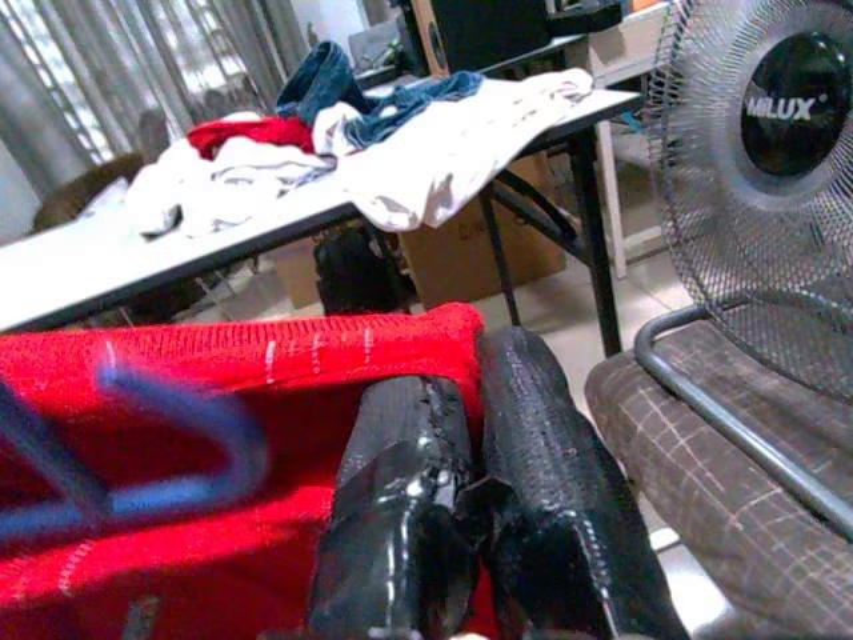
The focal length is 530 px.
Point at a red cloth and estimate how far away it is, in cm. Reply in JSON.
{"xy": [283, 132], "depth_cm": 80.7}
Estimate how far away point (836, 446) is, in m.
0.50
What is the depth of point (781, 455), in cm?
49.1
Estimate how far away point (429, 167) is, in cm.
64.7
